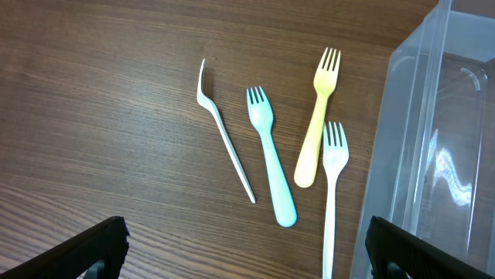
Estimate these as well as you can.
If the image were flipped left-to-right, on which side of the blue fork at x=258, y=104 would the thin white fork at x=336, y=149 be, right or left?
left
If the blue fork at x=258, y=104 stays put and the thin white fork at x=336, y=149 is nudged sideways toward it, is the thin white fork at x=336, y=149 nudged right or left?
left
